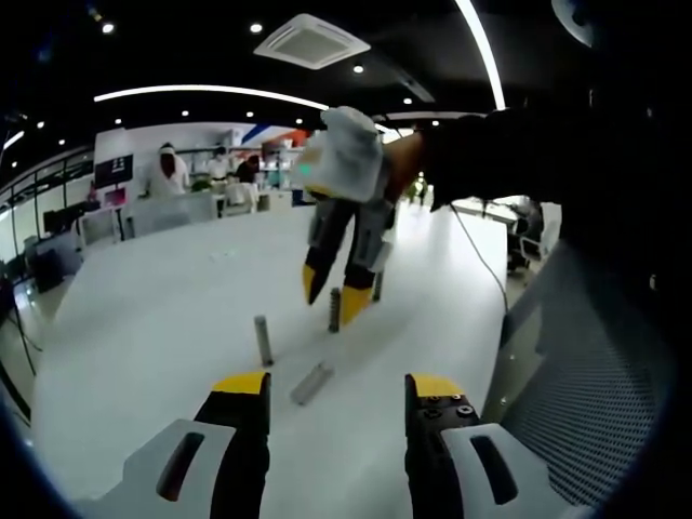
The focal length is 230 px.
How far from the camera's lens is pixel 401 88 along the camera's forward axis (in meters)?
3.247

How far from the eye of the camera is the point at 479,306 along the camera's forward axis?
34.9 cm

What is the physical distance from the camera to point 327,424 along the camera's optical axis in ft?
0.525

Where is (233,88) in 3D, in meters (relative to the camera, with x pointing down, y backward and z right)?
(-3.250, -2.827, -1.995)

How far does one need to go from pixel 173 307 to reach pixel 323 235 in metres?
0.279

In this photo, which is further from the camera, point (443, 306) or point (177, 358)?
point (443, 306)

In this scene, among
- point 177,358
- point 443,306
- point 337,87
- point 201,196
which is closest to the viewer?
point 177,358

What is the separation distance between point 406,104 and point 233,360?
209.19 inches

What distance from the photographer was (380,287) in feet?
1.190

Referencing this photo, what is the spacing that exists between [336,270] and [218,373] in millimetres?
318

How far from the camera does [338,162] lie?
0.526 ft

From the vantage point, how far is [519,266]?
2862 millimetres

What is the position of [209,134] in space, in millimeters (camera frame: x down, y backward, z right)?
(-2832, -3656, -2851)

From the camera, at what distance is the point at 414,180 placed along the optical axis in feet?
0.736

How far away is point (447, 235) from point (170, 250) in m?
1.035

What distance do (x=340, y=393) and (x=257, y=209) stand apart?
10.343 feet

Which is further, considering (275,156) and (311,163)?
(275,156)

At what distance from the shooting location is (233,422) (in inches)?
2.39

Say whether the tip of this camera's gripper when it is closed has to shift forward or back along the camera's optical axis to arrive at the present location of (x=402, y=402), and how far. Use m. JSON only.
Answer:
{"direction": "forward", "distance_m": 0.067}

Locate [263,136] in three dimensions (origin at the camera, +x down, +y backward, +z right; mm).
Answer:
(-2940, -4322, -1795)

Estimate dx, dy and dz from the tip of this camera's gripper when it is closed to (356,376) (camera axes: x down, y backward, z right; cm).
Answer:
(5.3, -9.9, 1.0)

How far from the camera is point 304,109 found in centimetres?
437.7

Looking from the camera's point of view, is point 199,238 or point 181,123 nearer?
point 199,238

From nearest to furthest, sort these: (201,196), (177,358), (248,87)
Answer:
(177,358), (201,196), (248,87)

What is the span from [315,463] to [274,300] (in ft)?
0.852

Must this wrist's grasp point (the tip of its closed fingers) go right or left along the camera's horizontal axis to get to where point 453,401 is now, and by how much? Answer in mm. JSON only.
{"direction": "right", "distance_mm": 41}

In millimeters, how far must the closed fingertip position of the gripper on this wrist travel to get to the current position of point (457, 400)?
61
